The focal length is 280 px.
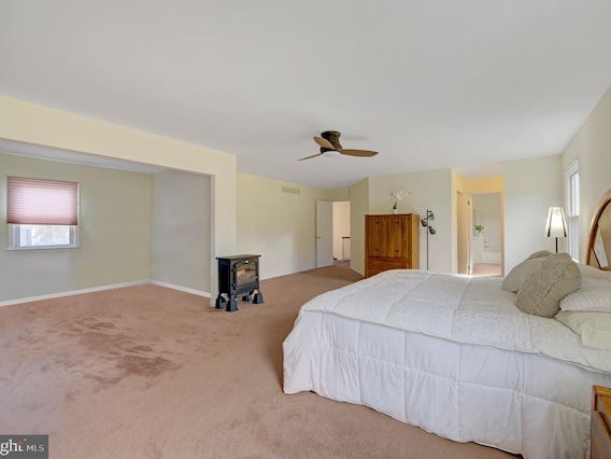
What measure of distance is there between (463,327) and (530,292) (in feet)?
1.83

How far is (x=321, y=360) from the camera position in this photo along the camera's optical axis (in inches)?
80.7

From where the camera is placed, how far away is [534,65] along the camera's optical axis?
190 centimetres

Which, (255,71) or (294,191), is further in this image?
(294,191)

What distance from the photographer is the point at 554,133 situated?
3.21 metres

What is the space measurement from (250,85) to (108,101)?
1.39 m

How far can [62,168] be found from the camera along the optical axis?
5.15m

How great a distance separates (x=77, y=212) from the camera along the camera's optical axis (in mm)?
5309

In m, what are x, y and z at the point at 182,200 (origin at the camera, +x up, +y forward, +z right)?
(0.54, 5.49, -2.32)

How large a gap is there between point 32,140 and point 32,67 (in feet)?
3.11

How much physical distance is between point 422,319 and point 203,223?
422cm

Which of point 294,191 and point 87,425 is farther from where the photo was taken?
point 294,191

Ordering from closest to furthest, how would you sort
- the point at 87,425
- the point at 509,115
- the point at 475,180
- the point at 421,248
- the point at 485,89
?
the point at 87,425 < the point at 485,89 < the point at 509,115 < the point at 421,248 < the point at 475,180

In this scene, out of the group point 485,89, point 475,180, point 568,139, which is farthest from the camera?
point 475,180

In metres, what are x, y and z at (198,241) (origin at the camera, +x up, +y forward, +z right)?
(-0.22, 5.15, -1.90)

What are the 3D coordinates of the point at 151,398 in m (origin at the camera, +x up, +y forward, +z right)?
(-1.21, 2.09, -1.10)

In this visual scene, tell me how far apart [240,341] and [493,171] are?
5.67m

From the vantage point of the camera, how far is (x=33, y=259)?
191 inches

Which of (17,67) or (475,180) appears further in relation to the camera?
(475,180)

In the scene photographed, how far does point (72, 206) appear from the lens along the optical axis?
5245mm

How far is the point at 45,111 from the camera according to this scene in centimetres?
281

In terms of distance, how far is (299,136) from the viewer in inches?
137

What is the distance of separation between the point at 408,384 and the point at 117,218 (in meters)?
6.10
